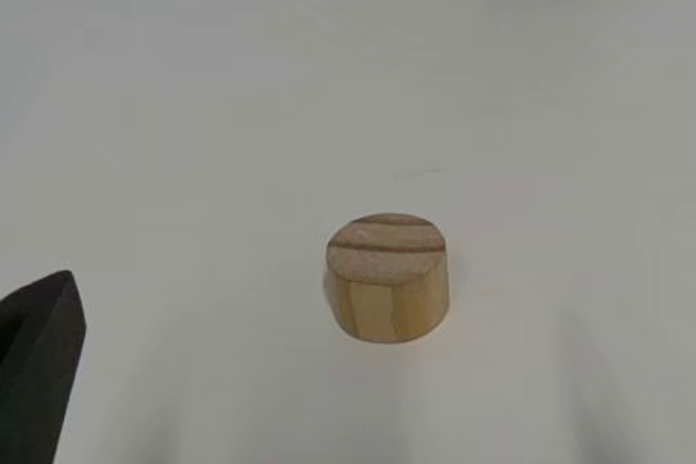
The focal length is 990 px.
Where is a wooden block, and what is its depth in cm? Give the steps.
Position in the image: (386, 251)
Edges: (387, 214), (387, 342)
Size in pixels = 342 - 214 = 128 px
Real size ≈ 3.5 cm
Depth = focal length · real size / size in pixels = 990 · 3.5 / 128 = 27.1 cm
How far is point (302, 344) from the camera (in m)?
0.27
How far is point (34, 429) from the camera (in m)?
0.10
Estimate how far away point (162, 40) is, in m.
0.41
